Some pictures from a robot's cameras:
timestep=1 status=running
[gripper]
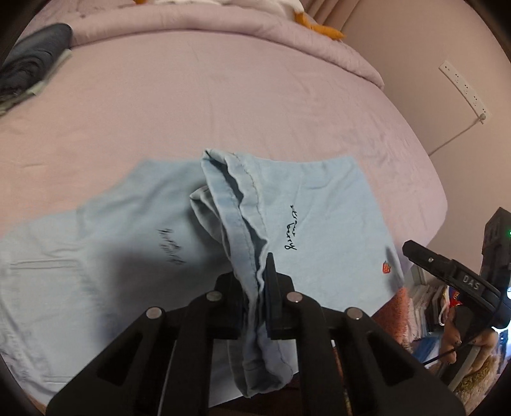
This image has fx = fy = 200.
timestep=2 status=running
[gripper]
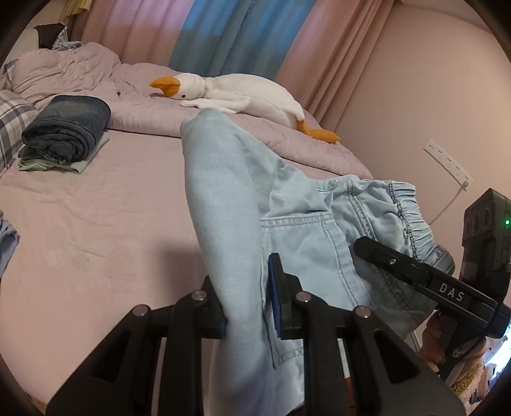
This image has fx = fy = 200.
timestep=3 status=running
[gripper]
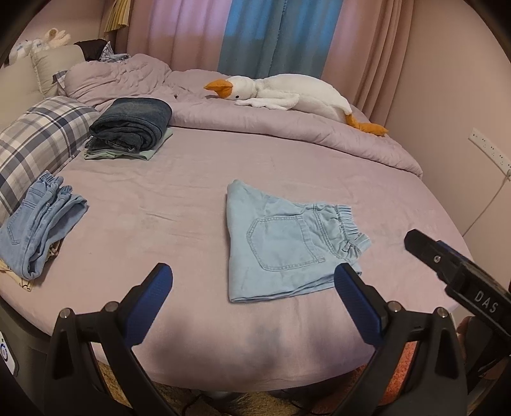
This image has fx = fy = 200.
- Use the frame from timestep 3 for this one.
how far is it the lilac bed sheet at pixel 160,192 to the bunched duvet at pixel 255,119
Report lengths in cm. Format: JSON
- {"result_cm": 43.1}
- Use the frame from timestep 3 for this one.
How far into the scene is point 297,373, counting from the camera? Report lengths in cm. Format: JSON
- {"result_cm": 17.9}
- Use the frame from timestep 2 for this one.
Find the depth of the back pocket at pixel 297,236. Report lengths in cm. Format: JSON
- {"result_cm": 14.4}
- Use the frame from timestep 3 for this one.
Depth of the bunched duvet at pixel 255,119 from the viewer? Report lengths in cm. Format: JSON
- {"result_cm": 63.1}
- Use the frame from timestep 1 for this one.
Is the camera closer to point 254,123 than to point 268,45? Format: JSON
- {"result": true}
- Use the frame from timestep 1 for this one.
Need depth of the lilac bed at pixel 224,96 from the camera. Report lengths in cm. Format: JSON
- {"result_cm": 24.2}
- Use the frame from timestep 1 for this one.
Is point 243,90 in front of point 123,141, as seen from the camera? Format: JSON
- {"result": false}
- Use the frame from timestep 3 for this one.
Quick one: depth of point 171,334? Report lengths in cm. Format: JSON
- {"result_cm": 19.0}
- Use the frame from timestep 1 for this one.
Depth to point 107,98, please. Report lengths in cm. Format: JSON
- {"result_cm": 17.8}
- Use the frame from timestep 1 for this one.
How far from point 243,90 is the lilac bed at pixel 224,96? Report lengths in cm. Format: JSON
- {"result_cm": 4.2}
